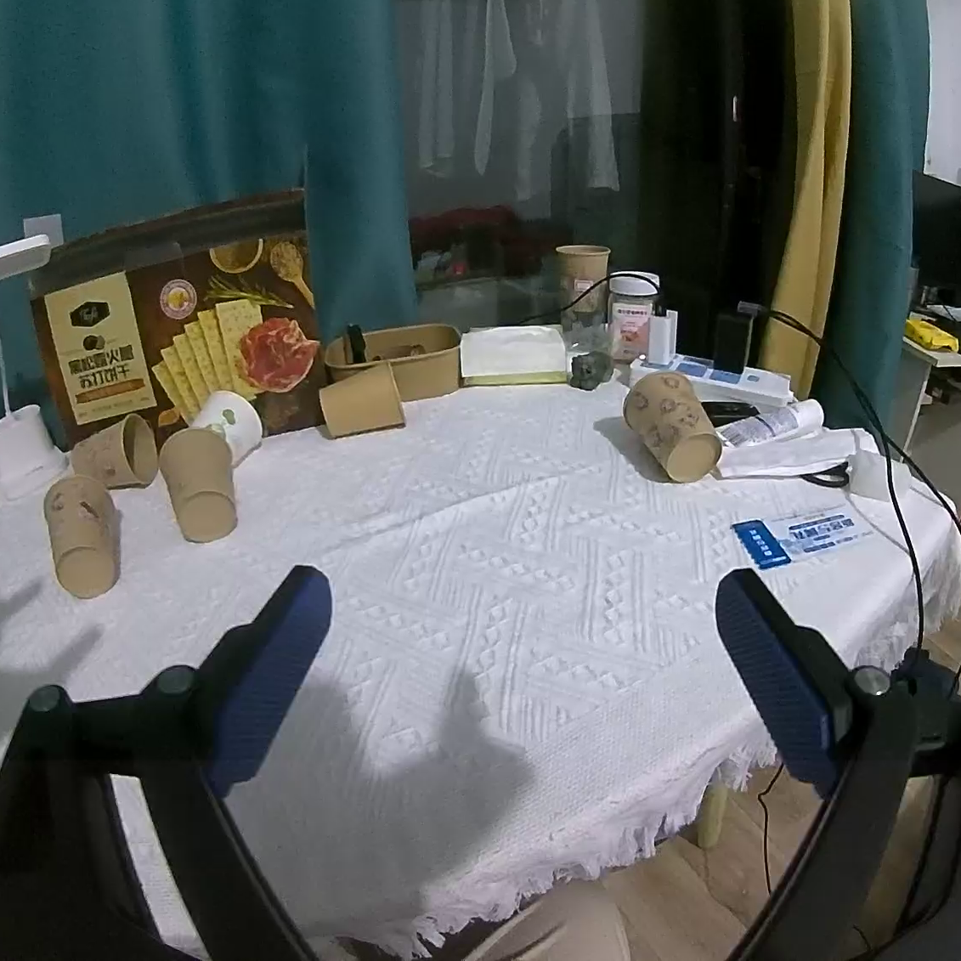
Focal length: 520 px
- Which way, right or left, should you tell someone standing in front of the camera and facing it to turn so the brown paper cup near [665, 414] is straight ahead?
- left
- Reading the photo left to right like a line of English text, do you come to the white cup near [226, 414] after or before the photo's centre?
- before
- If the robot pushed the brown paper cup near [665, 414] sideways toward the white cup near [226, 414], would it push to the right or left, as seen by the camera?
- left
